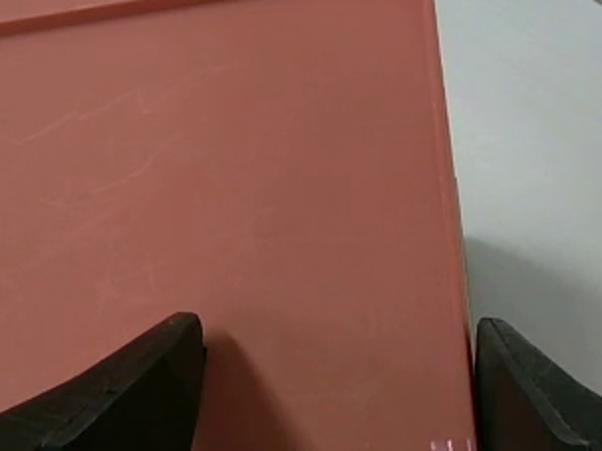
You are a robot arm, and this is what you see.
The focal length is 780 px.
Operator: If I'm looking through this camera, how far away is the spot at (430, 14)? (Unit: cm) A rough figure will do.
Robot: 16
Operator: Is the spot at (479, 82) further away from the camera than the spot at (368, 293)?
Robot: yes
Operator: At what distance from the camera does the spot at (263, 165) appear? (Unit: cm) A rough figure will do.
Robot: 15
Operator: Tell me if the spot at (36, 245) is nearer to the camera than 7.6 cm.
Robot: no
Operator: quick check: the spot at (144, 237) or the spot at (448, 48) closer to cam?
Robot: spot at (144, 237)
